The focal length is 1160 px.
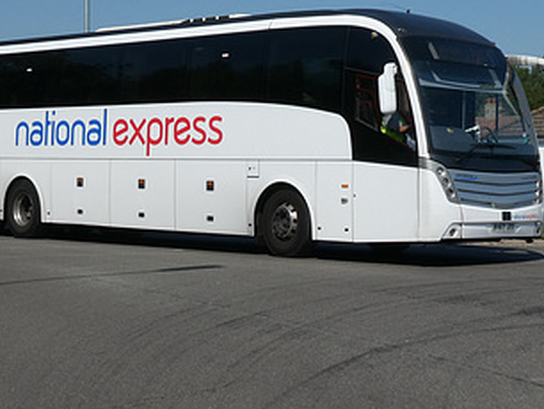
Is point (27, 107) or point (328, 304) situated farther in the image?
point (27, 107)

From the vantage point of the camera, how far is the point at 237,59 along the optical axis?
18.4 metres

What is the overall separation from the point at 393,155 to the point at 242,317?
5736mm

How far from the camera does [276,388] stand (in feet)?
25.2

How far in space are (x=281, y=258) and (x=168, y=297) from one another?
5.13m

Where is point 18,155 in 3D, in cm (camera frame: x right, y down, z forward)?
(-480, -94, 2251)

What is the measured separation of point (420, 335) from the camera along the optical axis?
964 centimetres

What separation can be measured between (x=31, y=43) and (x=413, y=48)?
30.3ft

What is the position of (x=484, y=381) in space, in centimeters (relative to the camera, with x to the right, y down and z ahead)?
(141, 118, 770)

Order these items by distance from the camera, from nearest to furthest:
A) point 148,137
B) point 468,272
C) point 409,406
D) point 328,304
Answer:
point 409,406 → point 328,304 → point 468,272 → point 148,137

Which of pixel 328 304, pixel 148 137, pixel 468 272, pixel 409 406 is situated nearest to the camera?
pixel 409 406

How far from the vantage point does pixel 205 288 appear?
13088 mm

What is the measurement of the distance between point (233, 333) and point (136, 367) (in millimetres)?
1520

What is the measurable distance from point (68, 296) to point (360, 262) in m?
5.65

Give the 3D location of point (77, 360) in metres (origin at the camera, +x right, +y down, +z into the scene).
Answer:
(-1.45, 1.16, 8.92)

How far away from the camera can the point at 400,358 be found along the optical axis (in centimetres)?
861

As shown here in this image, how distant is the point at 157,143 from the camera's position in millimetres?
19736

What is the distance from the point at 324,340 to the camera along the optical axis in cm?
947

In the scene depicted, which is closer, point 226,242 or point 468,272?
point 468,272

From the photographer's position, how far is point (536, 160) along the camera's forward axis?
16.8 meters

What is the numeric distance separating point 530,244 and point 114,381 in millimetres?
14752

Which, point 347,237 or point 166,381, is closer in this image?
point 166,381

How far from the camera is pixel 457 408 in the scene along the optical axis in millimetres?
6948
